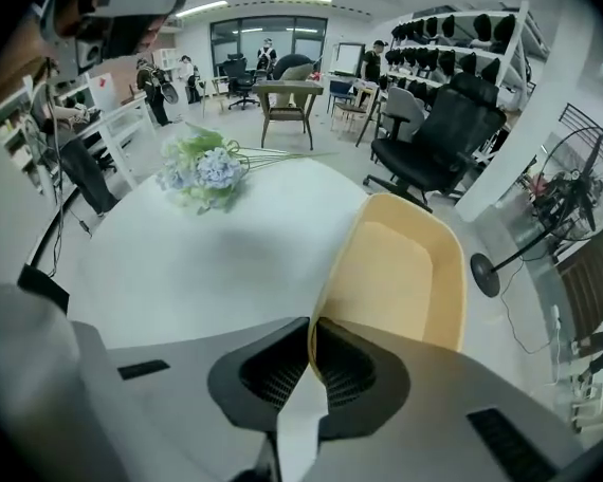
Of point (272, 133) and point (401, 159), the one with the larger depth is point (272, 133).
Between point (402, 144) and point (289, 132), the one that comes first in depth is point (402, 144).
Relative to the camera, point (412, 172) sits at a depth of 0.76 m.
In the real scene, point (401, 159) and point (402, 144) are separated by 0.30 m, point to point.
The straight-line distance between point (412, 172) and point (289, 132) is 1.87 m.
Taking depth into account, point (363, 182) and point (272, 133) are 1.46 m apart.
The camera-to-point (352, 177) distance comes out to 1.49 m.
